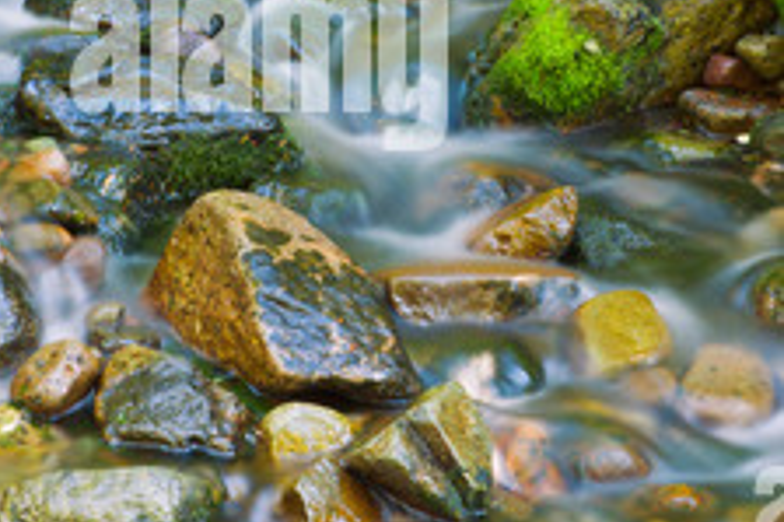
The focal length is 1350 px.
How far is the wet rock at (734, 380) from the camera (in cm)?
355.1
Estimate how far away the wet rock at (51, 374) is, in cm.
344.1
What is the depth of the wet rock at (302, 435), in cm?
328.1
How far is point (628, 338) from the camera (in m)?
3.72
